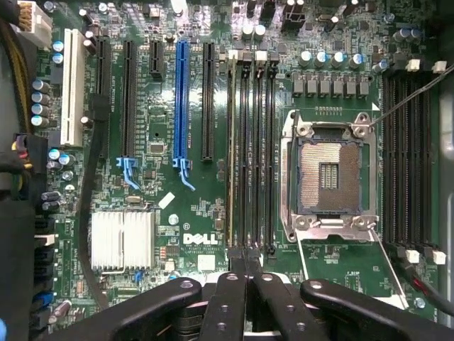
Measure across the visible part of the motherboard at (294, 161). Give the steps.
Actual size ≈ 30.2 cm
Edges: (47, 165), (436, 159)
Size in the image = √((436 − 47)² + (165 − 159)²) = 389 px
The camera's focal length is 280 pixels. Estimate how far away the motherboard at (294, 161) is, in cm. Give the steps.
Distance = focal length × actual size ÷ size in the image = 280 × 30.2 ÷ 389 = 21.7 cm
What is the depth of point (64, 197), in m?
0.21
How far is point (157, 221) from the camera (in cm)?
21.6
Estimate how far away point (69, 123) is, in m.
0.20
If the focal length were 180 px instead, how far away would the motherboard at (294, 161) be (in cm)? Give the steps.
Distance = focal length × actual size ÷ size in the image = 180 × 30.2 ÷ 389 = 14.0 cm
